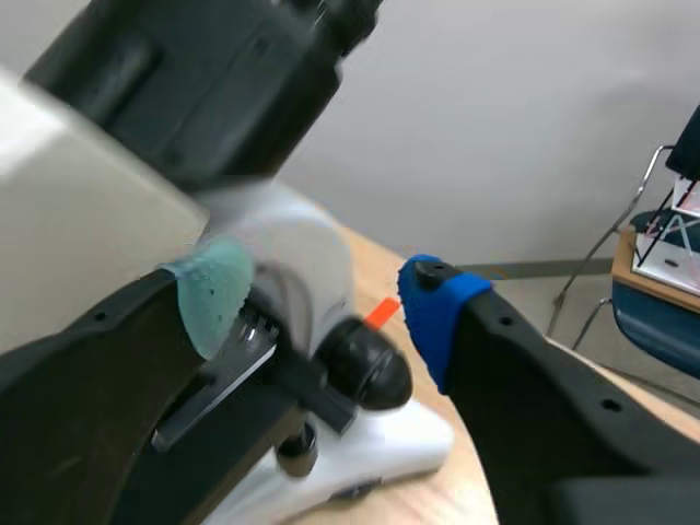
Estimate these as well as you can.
What's the camera-distance offset of the spot at (357,440) beyond the spot at (193,102)?
about 183 mm
Please tell me the depth of the spot at (37,400) as seen from the camera.
about 70 mm
Camera distance of the spot at (179,245)?
about 142 mm
depth of the spot at (351,319)
about 293 mm
What is the distance between the spot at (37,400) and the spot at (357,440), measured point to point?
about 286 mm
Does the spot at (601,207) fall at a range of less than 2000 mm from the camera?
yes
